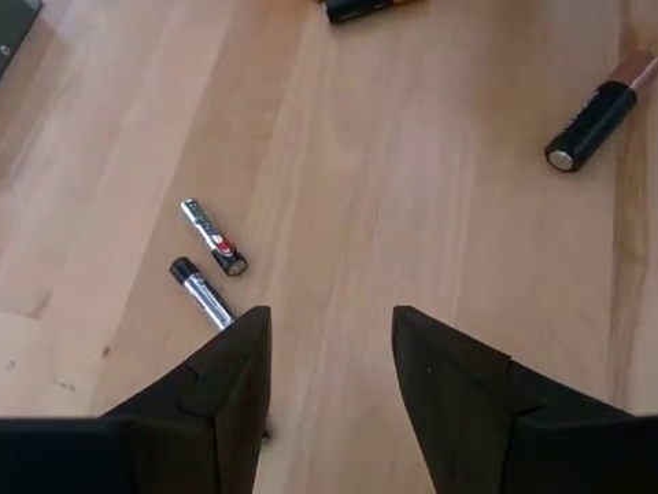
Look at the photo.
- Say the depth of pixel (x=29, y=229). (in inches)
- Somewhere near 9.0 inches.
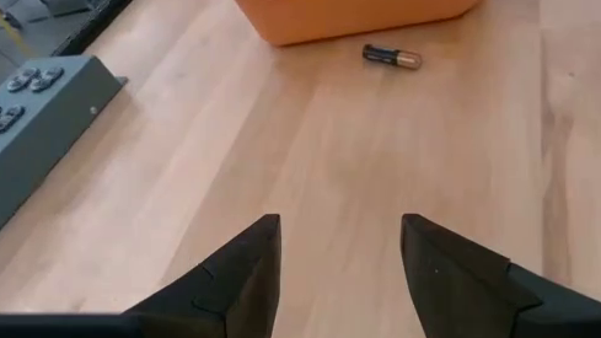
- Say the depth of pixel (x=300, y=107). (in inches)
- Somewhere near 10.8 inches.
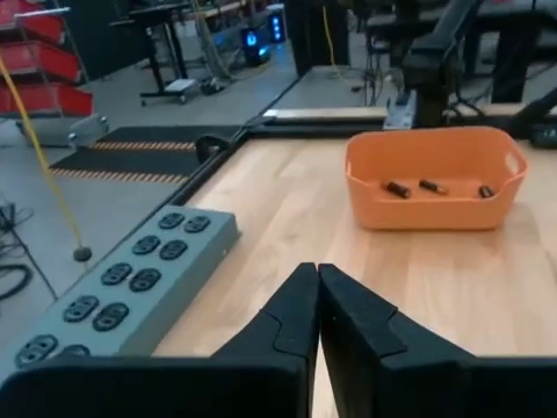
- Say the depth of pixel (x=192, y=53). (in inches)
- Somewhere near 191.2 inches.
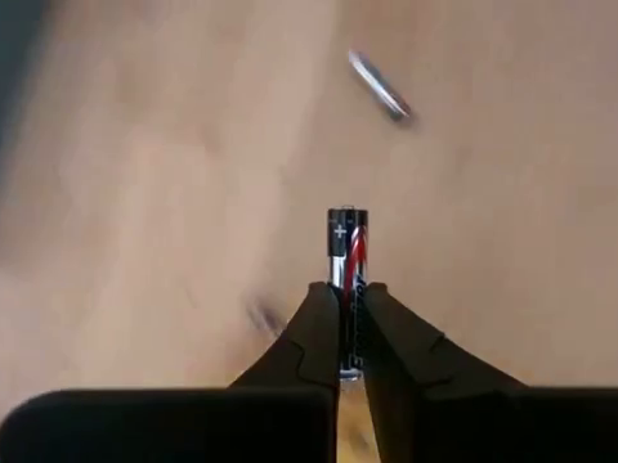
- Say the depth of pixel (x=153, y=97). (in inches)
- Somewhere near 9.6 inches.
